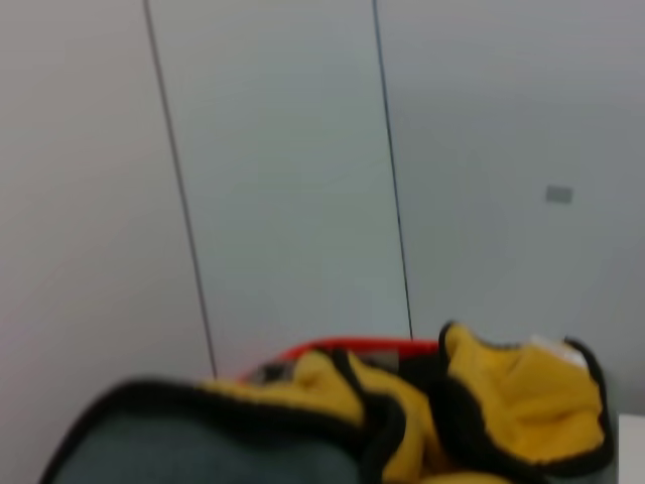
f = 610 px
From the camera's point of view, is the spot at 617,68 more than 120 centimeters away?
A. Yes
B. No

B. No

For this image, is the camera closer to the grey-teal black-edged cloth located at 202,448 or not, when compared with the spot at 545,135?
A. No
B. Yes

B. Yes

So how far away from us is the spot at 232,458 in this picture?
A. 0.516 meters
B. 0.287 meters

B. 0.287 meters

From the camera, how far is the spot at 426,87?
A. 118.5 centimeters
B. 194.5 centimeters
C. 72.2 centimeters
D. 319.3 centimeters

C. 72.2 centimeters

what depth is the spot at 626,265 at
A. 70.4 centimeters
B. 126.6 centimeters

A. 70.4 centimeters

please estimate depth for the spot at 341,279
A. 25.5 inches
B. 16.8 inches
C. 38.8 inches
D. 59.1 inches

A. 25.5 inches

